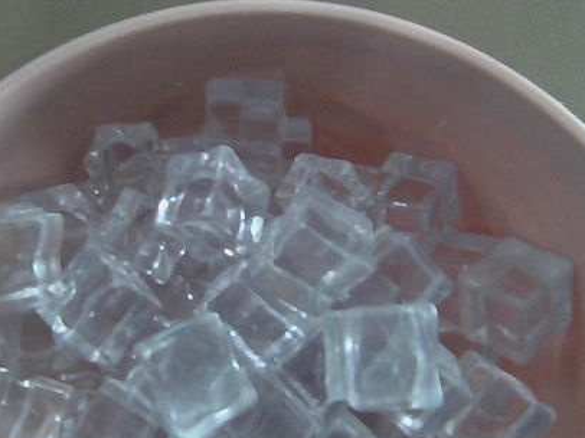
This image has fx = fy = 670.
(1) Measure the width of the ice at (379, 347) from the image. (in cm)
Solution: 2.5 cm
